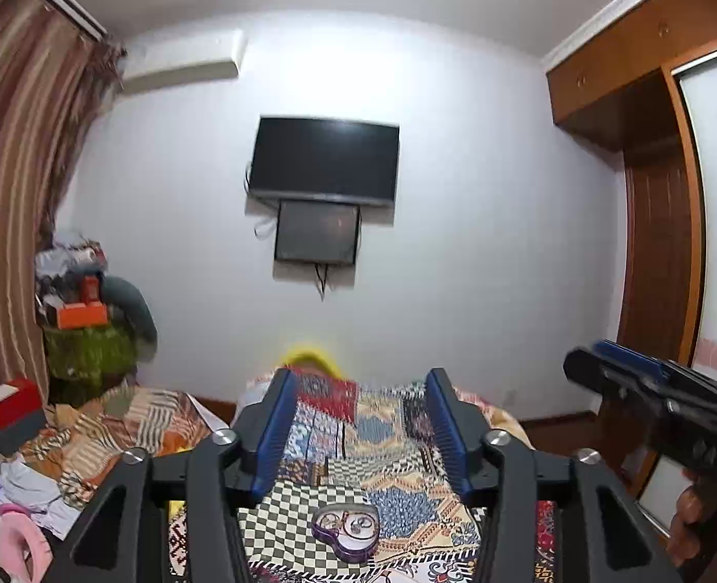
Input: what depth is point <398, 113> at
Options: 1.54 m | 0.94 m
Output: 1.54 m
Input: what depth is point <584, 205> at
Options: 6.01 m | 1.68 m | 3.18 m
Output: 1.68 m
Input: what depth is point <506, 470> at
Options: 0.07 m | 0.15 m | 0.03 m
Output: 0.07 m
